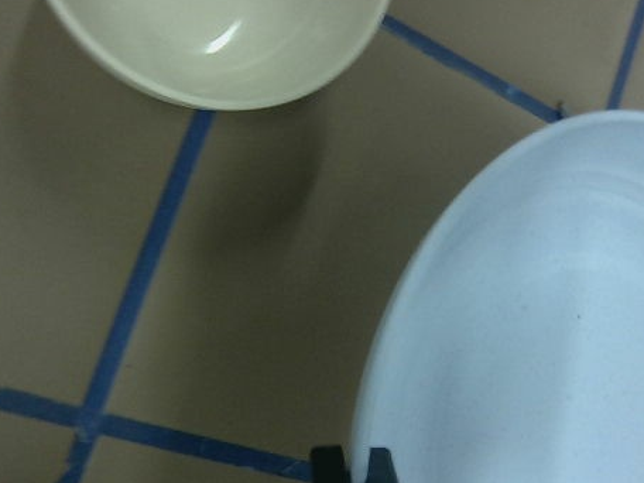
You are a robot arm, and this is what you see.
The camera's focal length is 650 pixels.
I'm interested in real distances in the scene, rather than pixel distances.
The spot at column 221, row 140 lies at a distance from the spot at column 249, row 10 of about 6.3 centimetres.
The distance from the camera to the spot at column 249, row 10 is 31.4 centimetres.
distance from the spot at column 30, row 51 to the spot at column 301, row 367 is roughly 19.5 centimetres
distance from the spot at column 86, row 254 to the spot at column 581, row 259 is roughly 20.4 centimetres
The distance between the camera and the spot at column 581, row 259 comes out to 20.5 centimetres.
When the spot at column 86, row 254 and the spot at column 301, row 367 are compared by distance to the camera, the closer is the spot at column 86, row 254.
